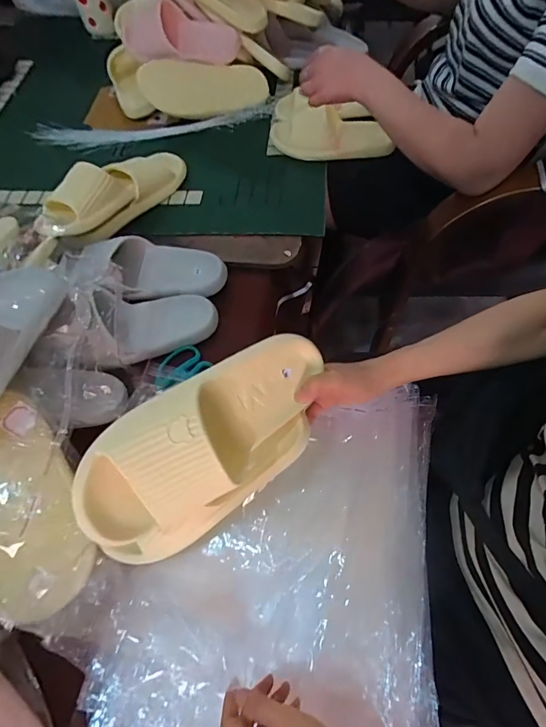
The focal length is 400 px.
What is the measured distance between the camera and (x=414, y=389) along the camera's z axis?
506mm

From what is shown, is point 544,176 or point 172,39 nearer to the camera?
point 544,176

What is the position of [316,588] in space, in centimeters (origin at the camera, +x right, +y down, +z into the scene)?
(5.2, 25.7, 42.9)

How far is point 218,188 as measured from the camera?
85.1cm

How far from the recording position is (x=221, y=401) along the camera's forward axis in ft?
1.316

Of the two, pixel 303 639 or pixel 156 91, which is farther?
pixel 156 91

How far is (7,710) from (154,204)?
76.0cm

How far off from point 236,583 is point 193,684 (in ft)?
0.329

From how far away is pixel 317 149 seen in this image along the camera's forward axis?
0.855 m

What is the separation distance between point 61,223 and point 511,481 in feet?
2.447

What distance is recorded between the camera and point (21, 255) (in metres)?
0.677

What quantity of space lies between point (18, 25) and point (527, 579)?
1.847 metres

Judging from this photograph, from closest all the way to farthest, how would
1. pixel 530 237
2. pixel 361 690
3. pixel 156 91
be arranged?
pixel 361 690 < pixel 530 237 < pixel 156 91

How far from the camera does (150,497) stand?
35.7 centimetres

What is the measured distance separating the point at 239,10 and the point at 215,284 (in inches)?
26.02

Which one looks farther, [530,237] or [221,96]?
[221,96]

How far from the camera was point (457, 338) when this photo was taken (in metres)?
0.423

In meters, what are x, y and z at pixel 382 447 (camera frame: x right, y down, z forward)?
(0.135, 0.105, 0.458)

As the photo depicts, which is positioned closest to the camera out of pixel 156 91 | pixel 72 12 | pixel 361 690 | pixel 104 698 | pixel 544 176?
pixel 361 690

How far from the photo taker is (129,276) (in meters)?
0.704

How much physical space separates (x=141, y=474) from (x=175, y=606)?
20.1 cm

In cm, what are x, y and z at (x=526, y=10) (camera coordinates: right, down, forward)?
(35.6, -48.3, 54.6)

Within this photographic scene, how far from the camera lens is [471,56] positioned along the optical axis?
64.5 centimetres
